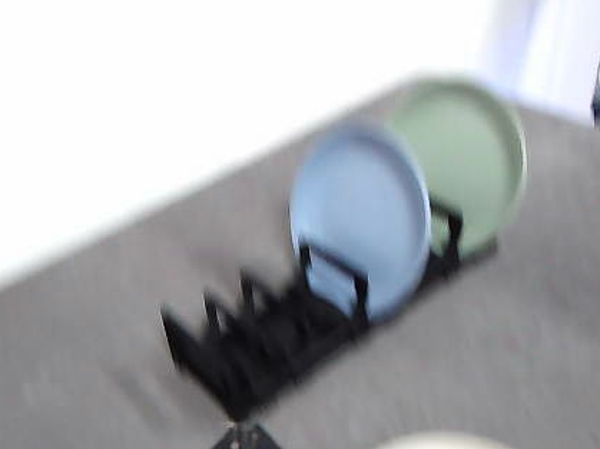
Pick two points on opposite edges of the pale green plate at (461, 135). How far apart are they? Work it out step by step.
Actual size ≈ 18.5 cm
Opposite edges: (430, 81), (508, 217)
Size in pixels = √((508 - 430)² + (217 - 81)²) = 157 px
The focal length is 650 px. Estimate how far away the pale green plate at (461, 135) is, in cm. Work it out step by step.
Distance = focal length × actual size / size in pixels = 650 × 18.5 / 157 = 76.6 cm
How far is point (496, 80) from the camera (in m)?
1.352
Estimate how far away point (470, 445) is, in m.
0.577
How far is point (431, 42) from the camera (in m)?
1.180
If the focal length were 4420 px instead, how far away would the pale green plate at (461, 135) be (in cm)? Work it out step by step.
Distance = focal length × actual size / size in pixels = 4420 × 18.5 / 157 = 520.8 cm
